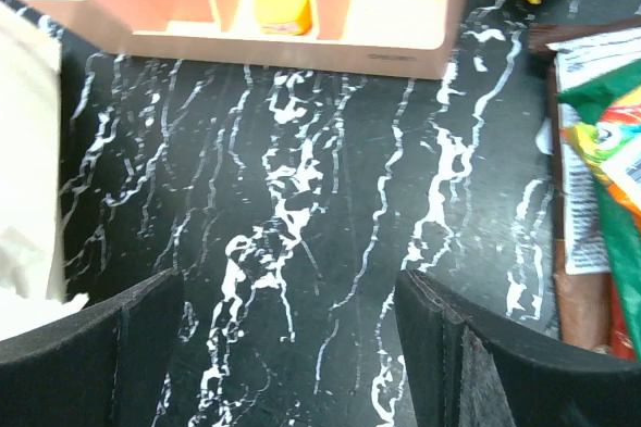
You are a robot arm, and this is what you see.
Operator: After spinning the image half a turn, is the bag seen at column 9, row 160 on the left-hand side?
[a] yes
[b] no
Robot: [b] no
Operator: From the camera's view, which side of the gripper, right or left, is the same side the snacks seen at column 617, row 181 is on?
[a] left
[b] right
Robot: [b] right
